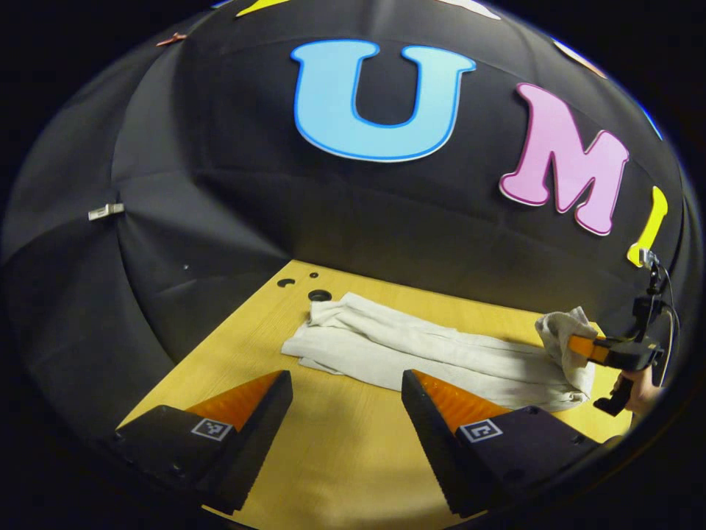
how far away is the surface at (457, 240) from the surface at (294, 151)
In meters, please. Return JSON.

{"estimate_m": 0.383}

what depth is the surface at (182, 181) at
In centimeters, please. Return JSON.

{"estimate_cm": 43.6}

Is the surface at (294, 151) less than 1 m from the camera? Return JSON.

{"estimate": true}

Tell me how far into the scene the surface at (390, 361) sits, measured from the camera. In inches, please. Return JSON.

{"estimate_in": 13.7}

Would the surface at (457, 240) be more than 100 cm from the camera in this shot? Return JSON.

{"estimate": false}

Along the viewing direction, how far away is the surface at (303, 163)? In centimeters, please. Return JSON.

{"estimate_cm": 41.3}

